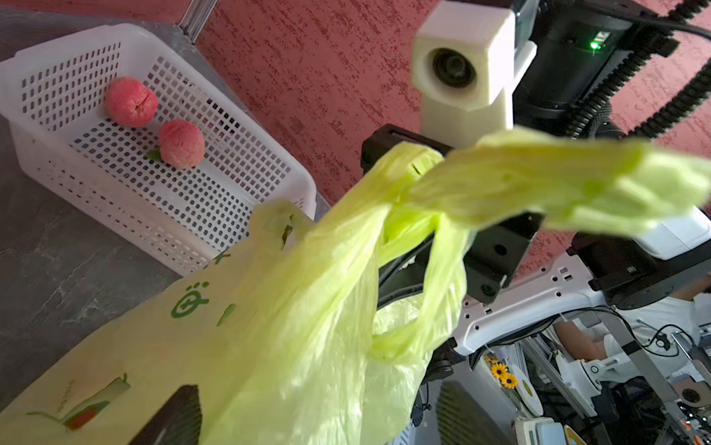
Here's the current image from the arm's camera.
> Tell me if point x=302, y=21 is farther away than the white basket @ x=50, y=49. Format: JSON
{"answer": true}
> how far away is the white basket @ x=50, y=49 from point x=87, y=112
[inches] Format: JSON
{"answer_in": 4.4}
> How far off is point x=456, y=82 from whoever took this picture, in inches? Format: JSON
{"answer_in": 5.6}
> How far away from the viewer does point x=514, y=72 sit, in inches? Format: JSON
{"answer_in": 5.9}
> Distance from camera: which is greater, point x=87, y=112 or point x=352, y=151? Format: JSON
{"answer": "point x=352, y=151"}
